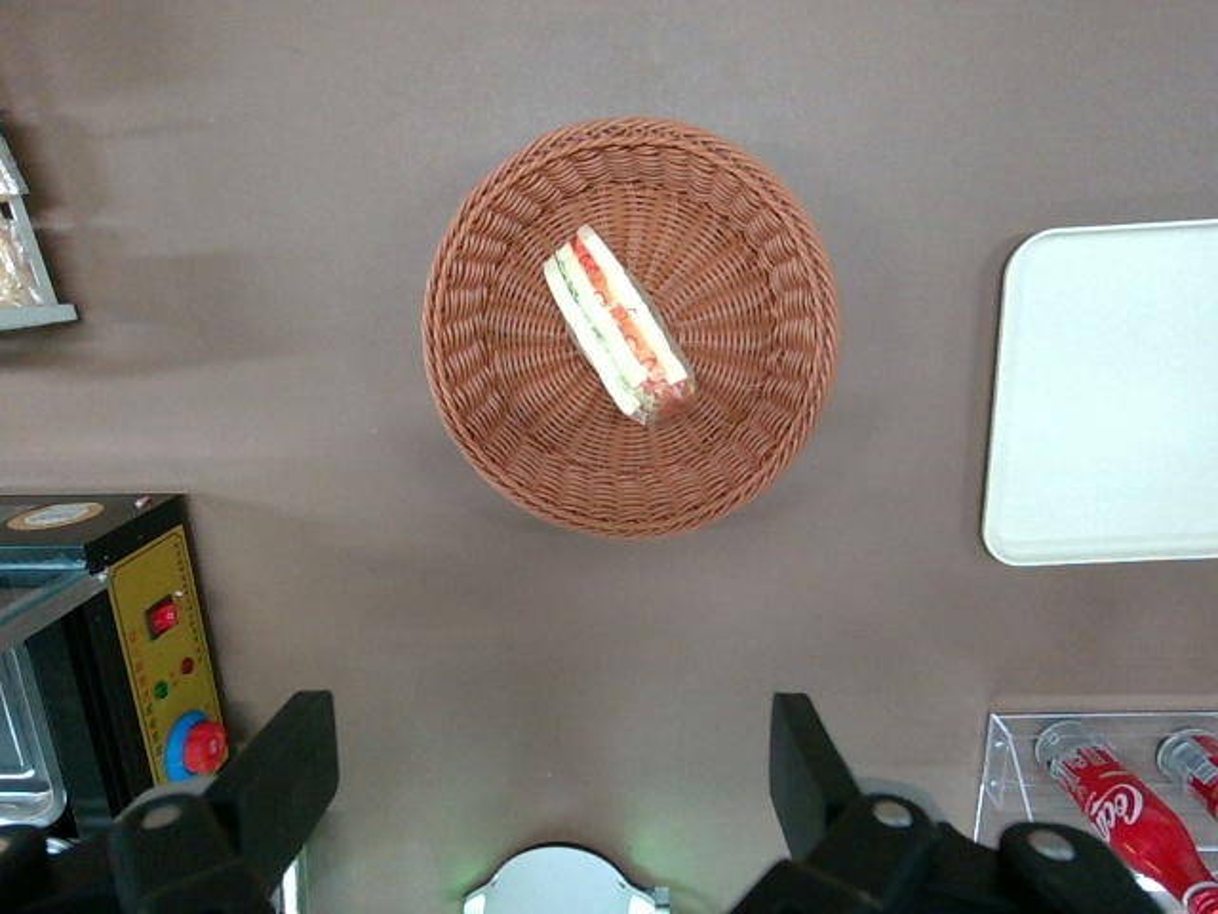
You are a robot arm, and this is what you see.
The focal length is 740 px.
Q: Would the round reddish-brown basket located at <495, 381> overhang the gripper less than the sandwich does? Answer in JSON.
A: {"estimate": "no"}
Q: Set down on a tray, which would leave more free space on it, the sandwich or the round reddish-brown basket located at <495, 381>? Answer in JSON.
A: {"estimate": "the sandwich"}
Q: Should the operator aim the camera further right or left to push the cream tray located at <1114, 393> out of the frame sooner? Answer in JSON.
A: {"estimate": "left"}
